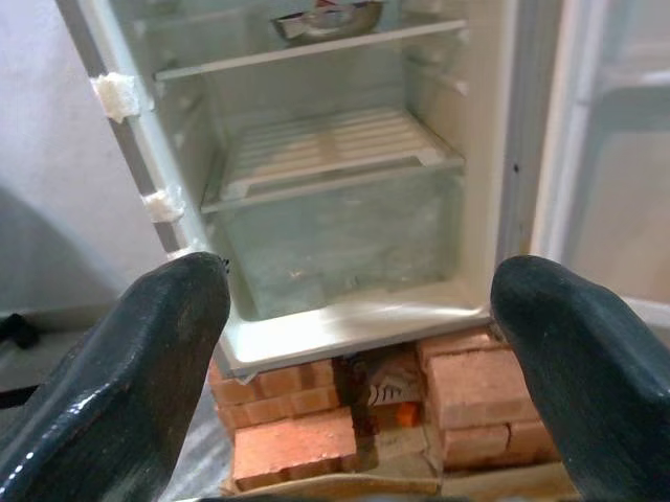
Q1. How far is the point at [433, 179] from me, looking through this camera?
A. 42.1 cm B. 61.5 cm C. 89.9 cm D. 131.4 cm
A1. B

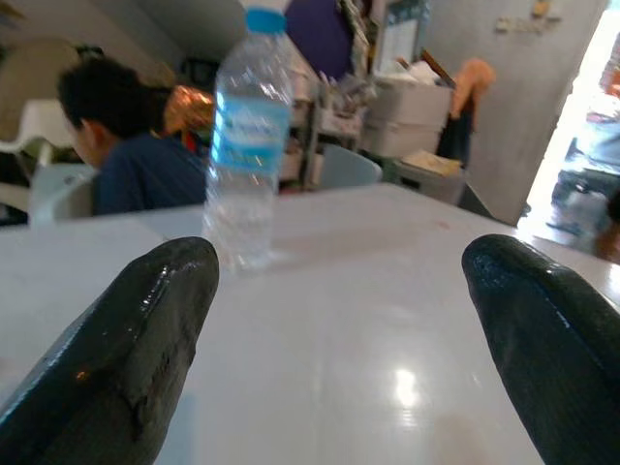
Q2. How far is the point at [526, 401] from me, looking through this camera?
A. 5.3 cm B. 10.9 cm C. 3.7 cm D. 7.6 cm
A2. D

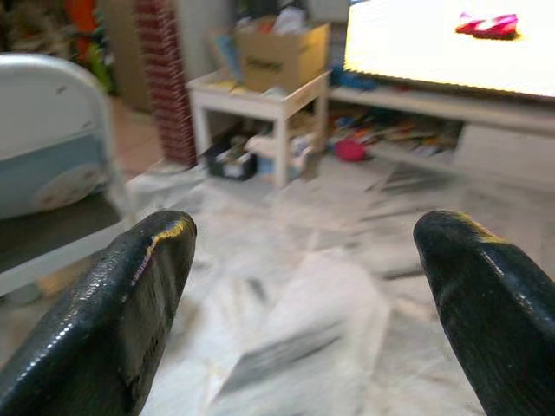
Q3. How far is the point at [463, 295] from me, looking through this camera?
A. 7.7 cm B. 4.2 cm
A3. A

